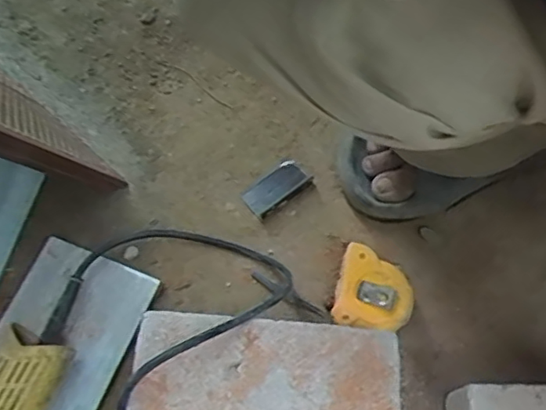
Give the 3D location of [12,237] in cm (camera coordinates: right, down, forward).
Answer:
(-24.4, 3.1, 57.9)

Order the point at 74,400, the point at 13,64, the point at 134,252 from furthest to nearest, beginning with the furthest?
the point at 13,64, the point at 134,252, the point at 74,400

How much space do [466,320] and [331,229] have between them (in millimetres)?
146

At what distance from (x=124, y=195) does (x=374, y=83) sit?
1.324 ft

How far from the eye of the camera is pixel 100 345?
1.766 feet

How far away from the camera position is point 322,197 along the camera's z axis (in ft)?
1.950

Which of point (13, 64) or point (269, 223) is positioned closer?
point (269, 223)

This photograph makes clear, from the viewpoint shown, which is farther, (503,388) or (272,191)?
(272,191)

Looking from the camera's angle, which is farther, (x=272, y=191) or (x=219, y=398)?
(x=272, y=191)

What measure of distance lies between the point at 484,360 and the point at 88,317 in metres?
0.348

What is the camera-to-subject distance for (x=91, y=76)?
652mm

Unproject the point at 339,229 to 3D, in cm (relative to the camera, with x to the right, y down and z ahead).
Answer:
(6.3, 2.3, 58.3)

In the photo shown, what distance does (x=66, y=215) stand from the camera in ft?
1.916

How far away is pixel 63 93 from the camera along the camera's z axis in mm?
647

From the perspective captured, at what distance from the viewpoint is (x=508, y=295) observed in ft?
1.828

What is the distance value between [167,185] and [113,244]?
8.2 centimetres

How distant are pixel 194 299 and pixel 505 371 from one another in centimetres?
27.8

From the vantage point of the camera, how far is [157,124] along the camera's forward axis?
2.066 feet

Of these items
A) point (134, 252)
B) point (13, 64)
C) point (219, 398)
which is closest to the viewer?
point (219, 398)

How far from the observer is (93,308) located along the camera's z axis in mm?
547

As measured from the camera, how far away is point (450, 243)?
1.894ft

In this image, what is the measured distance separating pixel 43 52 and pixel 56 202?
0.188 m

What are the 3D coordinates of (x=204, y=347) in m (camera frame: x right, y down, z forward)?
(-0.051, 0.106, 0.462)
